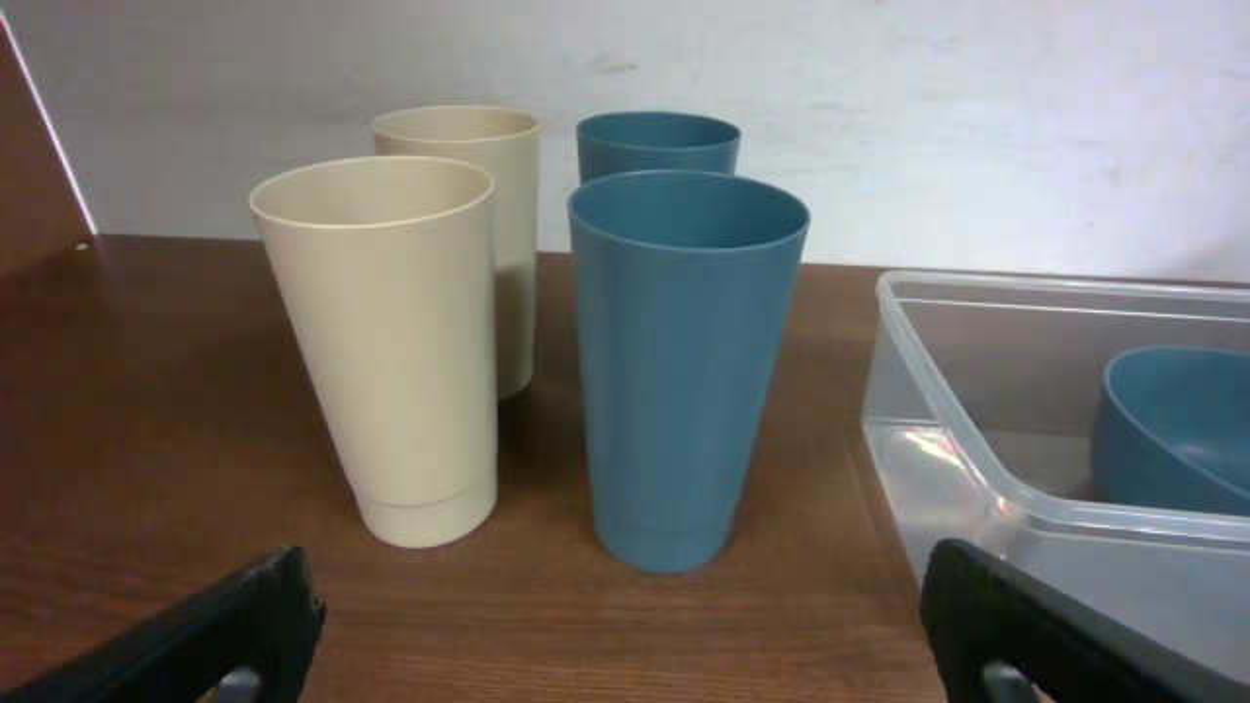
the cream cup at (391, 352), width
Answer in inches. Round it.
3 inches
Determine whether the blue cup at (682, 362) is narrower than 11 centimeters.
Yep
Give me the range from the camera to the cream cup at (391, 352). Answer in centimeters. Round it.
24 centimeters
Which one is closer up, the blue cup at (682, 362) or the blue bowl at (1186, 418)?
The blue cup
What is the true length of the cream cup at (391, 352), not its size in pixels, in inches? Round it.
7 inches
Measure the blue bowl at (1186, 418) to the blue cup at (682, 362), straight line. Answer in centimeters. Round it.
33 centimeters
